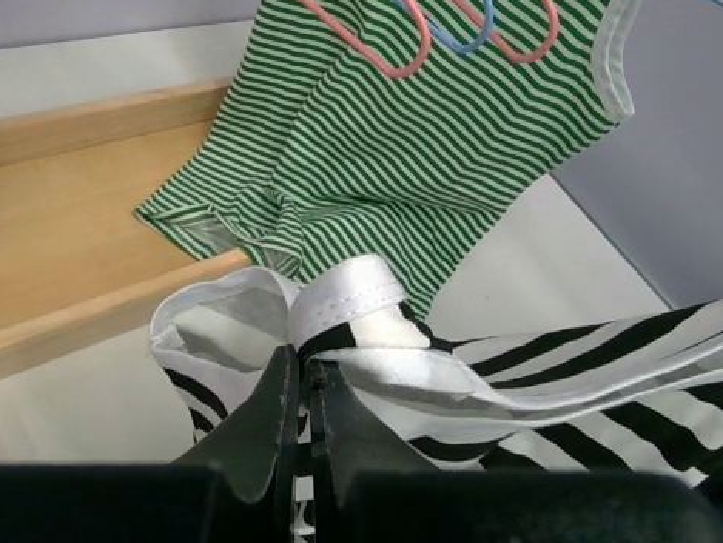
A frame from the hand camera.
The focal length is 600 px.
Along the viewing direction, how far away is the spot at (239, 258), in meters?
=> Looks like 0.548 m.
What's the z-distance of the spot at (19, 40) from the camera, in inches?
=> The spot at (19, 40) sits about 26.7 in away.
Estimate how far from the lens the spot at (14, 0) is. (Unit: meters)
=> Roughly 0.639 m from the viewpoint.
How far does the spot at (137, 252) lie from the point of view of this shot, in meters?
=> Looks like 0.569 m.
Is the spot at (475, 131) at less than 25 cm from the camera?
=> No.
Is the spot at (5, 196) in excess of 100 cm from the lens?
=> No.
